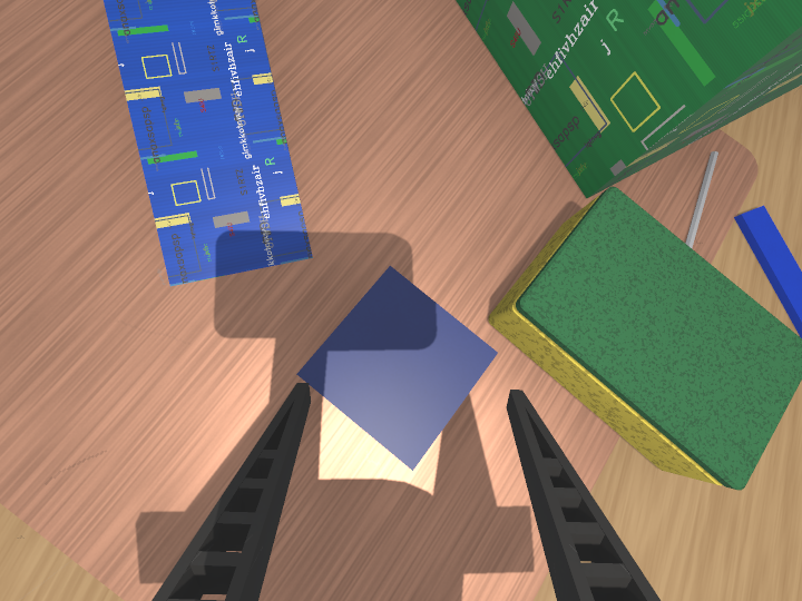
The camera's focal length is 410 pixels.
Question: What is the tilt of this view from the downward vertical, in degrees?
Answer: 14

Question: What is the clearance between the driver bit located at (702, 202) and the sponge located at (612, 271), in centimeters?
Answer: 1.6

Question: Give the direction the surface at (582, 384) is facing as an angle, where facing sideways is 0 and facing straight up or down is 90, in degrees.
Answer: 0

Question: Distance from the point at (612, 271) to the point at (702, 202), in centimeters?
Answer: 9.6

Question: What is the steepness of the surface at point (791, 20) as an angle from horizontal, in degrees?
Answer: 90

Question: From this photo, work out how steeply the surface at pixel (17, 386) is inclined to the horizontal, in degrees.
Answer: 0

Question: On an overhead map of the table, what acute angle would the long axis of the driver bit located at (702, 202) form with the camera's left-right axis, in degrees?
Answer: 66

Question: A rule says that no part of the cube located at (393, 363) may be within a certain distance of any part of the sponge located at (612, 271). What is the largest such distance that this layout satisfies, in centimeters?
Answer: 2.0

